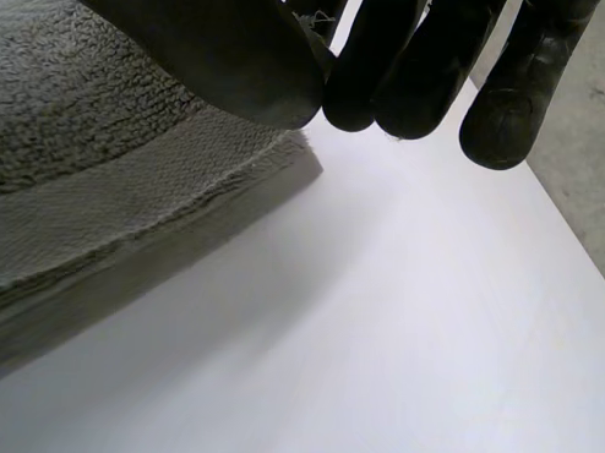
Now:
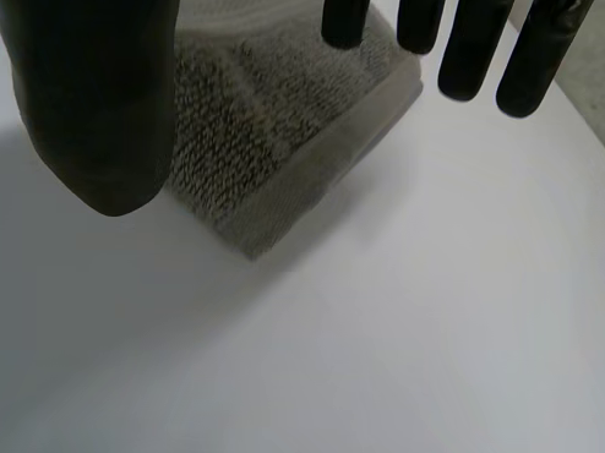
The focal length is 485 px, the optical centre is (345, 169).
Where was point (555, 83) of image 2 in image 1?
[527, 162]
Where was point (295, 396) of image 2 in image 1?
out of view
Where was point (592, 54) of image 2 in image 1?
[565, 137]
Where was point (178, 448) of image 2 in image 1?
out of view
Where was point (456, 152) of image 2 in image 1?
[351, 252]
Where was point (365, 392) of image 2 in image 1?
out of view
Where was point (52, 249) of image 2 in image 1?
out of view
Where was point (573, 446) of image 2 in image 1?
out of view
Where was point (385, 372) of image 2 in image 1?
out of view
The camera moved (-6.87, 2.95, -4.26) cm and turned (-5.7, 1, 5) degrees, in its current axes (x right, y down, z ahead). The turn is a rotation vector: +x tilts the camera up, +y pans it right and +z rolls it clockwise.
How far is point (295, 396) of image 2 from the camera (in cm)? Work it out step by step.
Same point in image 1: out of view, so can't triangulate
Estimated depth: about 15.0 cm
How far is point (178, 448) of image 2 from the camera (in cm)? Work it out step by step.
Same point in image 1: out of view, so can't triangulate
Estimated depth: about 12.1 cm
